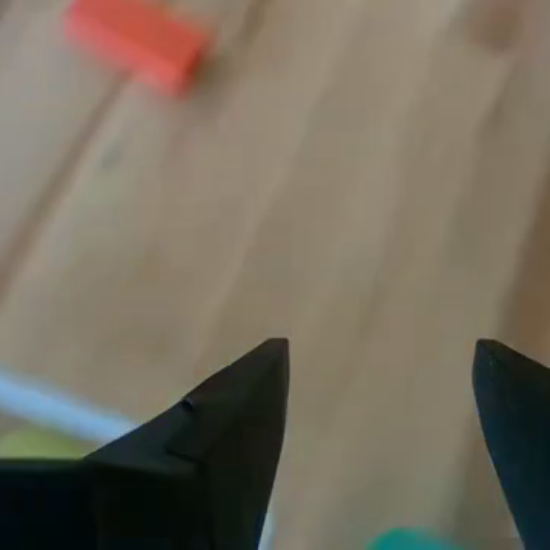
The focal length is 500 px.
Could you estimate how far the red block at pixel x=148, y=40 is from the fingertips of the gripper? (in inches) Just the number.
8.3
